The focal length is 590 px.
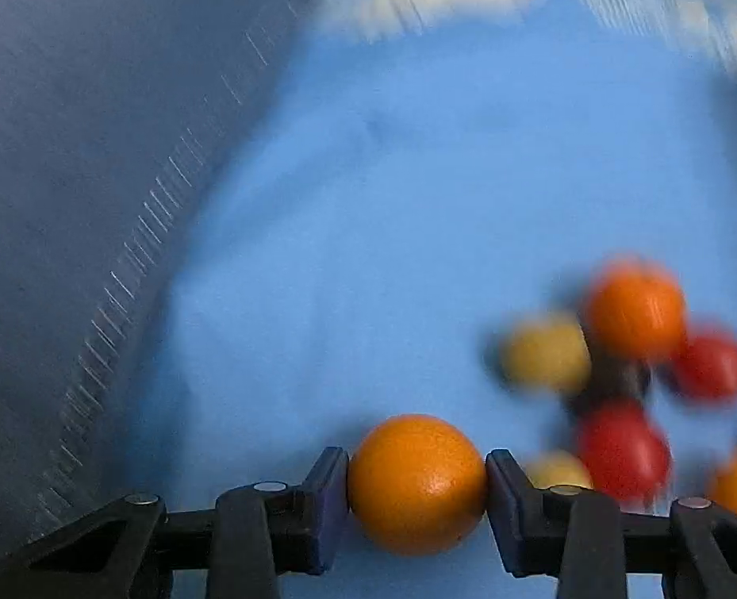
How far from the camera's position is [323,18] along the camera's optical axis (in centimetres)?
38.7

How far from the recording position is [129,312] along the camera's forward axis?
174 millimetres

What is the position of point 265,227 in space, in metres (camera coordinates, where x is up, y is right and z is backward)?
(0.030, -0.044, -0.246)

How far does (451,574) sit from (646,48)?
0.36 m

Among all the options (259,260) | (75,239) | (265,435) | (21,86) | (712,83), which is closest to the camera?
(21,86)

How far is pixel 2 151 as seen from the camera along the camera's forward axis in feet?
0.36

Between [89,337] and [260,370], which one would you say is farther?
[260,370]

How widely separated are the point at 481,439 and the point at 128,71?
16.2 centimetres

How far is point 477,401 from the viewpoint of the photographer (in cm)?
20.2

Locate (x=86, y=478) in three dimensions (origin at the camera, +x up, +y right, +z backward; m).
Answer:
(-0.048, -0.079, -0.146)

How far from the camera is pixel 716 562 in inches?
2.48

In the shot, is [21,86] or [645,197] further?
[645,197]

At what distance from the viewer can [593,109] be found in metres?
0.30

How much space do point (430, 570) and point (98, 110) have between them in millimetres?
162

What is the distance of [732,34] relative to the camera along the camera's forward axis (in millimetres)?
394

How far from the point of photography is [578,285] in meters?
0.23

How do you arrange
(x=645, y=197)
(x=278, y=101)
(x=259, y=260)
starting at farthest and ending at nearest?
(x=278, y=101) → (x=645, y=197) → (x=259, y=260)

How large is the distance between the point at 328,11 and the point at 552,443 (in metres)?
0.34

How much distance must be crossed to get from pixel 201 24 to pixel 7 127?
110mm

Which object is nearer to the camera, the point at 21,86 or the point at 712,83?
the point at 21,86

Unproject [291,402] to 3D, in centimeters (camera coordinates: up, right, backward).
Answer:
(-3.5, -2.6, -19.7)

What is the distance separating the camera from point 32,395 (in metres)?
0.12

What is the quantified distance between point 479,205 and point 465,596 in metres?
0.16
